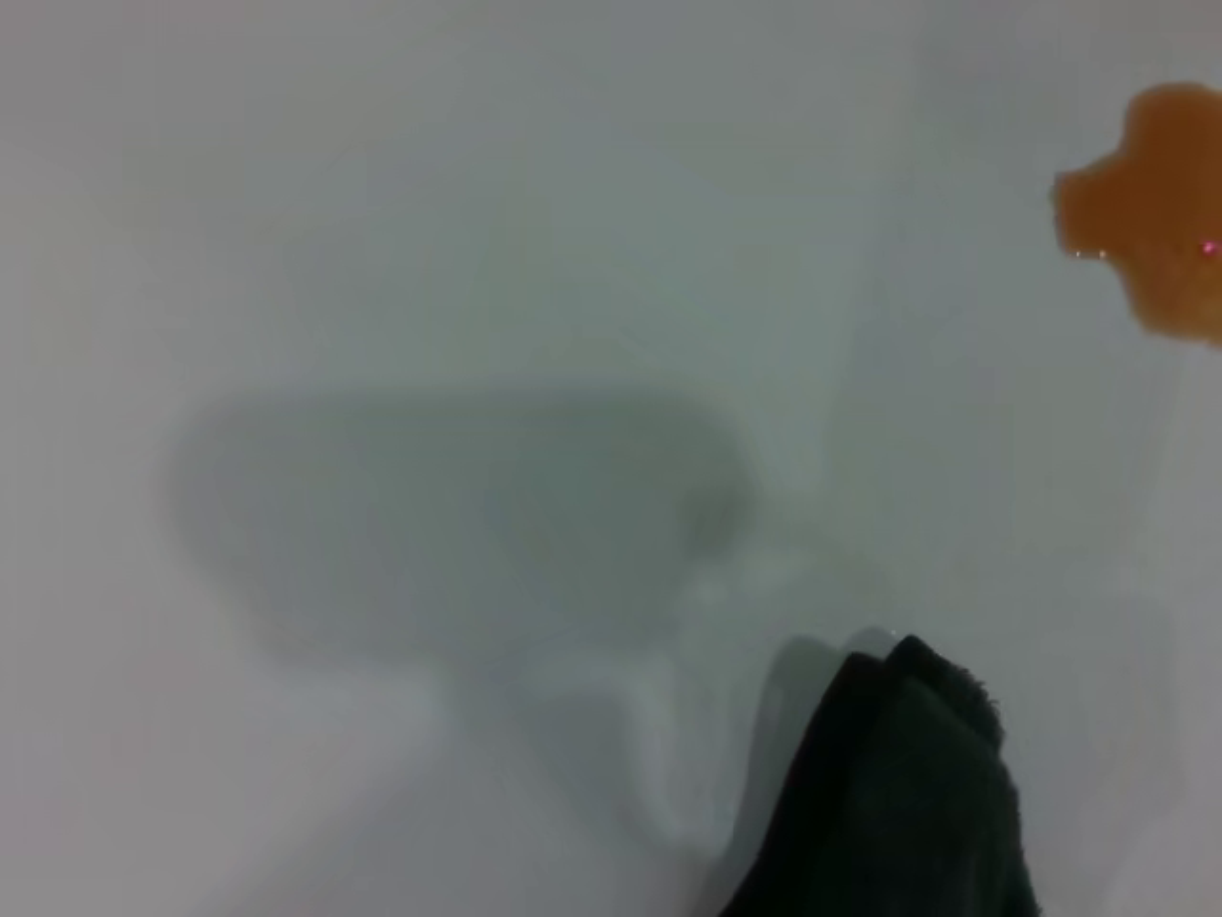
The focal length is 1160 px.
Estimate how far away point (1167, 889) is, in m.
0.205
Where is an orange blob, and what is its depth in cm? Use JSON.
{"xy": [1156, 213], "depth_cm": 23.0}
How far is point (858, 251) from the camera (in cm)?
22.8
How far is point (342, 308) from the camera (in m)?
0.224
